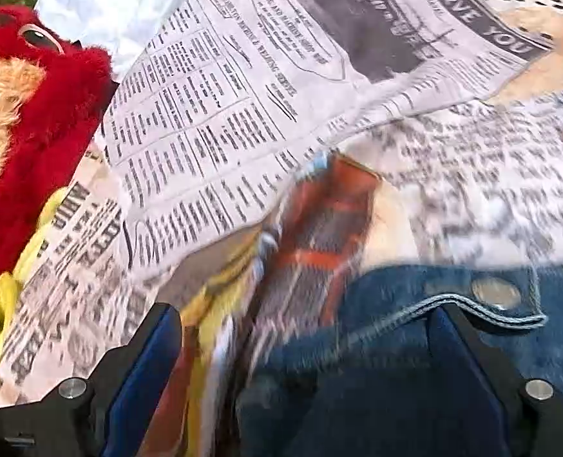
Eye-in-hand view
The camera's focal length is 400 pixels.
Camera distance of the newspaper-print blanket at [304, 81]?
Approximately 9.4 in.
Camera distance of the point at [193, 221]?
Approximately 7.4 in.
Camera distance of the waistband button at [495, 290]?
Approximately 4.8 in.
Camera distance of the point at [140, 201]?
Approximately 8.1 in.
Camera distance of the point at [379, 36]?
Approximately 10.0 in.
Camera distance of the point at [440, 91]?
Approximately 8.5 in.
